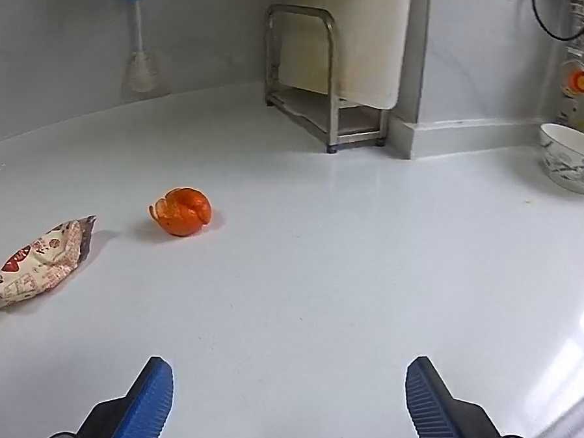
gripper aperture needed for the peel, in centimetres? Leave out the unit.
5
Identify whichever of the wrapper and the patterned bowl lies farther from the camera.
patterned bowl
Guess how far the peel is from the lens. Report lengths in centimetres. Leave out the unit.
32
